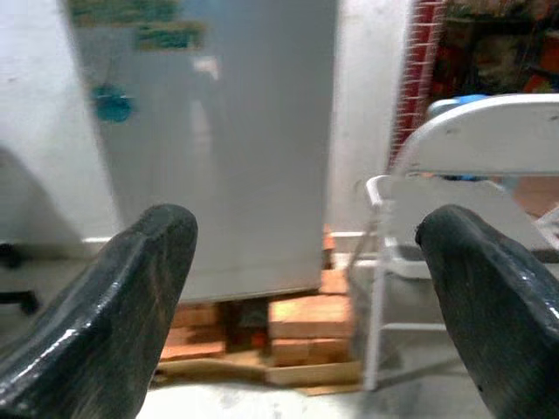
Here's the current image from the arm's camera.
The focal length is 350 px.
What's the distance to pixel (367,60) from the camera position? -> approximately 104 cm
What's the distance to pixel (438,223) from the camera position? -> approximately 10 cm
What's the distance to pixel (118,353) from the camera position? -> approximately 6 cm
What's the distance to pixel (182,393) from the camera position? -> approximately 87 cm
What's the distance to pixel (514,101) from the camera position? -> approximately 54 cm
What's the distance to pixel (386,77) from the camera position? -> approximately 107 cm
